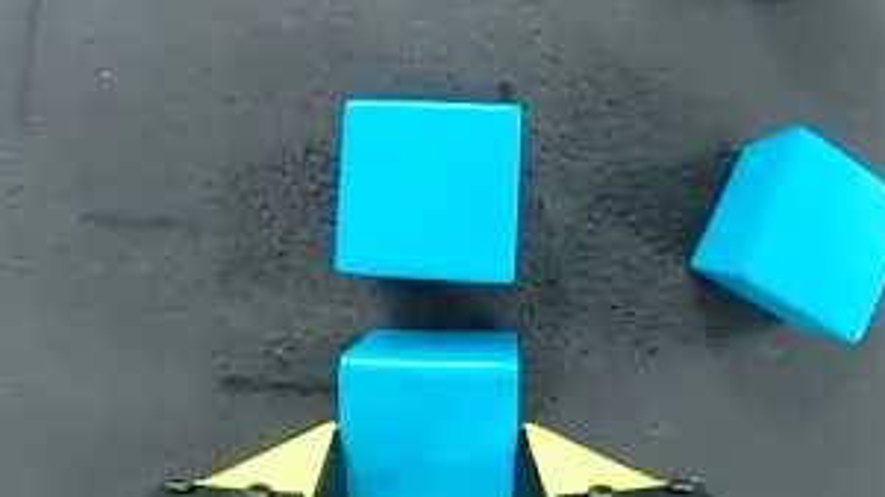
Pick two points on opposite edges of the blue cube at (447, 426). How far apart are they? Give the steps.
Actual size ≈ 3.0 cm
Endpoints: (340, 424), (520, 429)
Size in the image = √((520 − 340)² + (429 − 424)²) = 180 px
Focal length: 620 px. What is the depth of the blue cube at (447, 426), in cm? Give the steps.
Distance = focal length × actual size / size in the image = 620 × 3.0 / 180 = 10.3 cm
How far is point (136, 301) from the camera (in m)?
0.143
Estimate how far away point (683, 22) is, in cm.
12.9
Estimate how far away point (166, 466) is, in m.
0.141
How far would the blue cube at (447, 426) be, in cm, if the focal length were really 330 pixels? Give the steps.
Distance = focal length × actual size / size in the image = 330 × 3.0 / 180 = 5.5 cm
